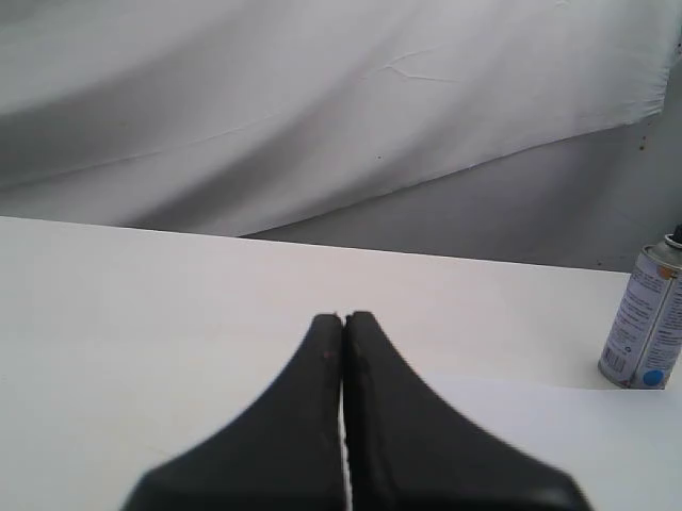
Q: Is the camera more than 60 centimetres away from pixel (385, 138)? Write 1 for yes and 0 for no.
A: 1
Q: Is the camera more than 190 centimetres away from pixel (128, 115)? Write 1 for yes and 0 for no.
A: 0
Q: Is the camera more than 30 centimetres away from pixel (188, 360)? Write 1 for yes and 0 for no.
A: 1
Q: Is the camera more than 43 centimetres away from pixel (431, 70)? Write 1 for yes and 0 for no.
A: 1
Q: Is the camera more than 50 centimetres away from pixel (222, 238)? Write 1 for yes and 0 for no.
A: 1
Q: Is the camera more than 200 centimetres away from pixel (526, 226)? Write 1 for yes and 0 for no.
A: 0
